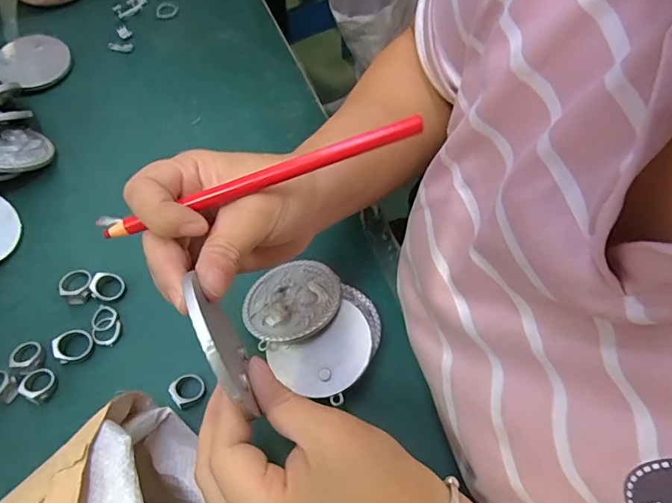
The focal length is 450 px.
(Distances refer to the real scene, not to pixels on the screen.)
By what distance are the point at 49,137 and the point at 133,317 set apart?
214 millimetres

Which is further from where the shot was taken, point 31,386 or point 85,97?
point 85,97

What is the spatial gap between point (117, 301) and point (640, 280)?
0.333m

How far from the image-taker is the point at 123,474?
191 millimetres

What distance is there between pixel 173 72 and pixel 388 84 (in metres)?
0.257

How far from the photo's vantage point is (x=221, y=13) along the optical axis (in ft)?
1.689

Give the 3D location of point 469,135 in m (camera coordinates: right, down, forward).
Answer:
(0.064, -0.055, 0.233)

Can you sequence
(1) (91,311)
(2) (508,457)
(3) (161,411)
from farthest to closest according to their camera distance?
(1) (91,311), (3) (161,411), (2) (508,457)

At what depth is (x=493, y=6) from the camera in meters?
0.221

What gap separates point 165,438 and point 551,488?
22.6cm

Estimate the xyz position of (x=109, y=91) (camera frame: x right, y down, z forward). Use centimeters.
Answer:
(-23.0, -16.0, 45.8)

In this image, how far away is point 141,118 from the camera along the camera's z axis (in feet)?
1.457

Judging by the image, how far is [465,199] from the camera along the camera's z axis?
0.248 m

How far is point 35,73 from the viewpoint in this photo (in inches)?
17.50

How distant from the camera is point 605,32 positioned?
0.562 ft

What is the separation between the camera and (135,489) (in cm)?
18.6

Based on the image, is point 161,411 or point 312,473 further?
point 161,411

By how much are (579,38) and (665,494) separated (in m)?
0.159

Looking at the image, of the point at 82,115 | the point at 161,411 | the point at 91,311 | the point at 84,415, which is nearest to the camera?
the point at 161,411

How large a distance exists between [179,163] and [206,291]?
0.070 m

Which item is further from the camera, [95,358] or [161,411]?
[95,358]

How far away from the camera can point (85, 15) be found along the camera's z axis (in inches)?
19.82

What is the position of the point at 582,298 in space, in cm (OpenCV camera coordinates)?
(9.3, 1.9, 17.8)
